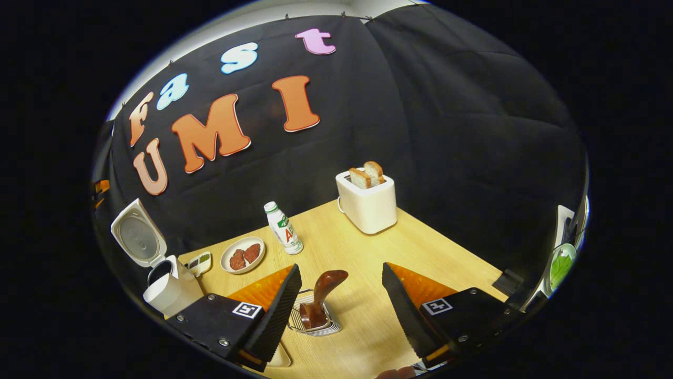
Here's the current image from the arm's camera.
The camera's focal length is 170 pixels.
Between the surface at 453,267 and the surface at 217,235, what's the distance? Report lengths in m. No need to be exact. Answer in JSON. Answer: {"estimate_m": 1.00}
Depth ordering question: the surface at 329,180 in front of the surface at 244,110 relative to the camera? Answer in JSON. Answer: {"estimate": false}
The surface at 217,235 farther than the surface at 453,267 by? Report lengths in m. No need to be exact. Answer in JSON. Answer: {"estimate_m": 0.43}
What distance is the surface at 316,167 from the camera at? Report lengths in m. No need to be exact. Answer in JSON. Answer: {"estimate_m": 0.77}
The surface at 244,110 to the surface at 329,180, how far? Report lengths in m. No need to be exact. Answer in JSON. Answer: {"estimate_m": 0.55}
